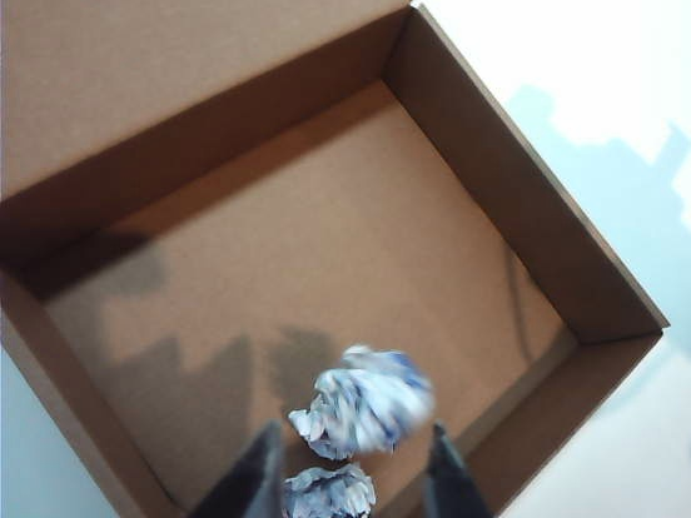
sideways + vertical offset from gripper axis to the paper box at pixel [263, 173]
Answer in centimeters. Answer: left by 6.4 cm / down by 3.5 cm
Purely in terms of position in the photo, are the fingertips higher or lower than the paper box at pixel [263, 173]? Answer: lower
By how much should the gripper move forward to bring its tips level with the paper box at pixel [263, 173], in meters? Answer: 0.188 m
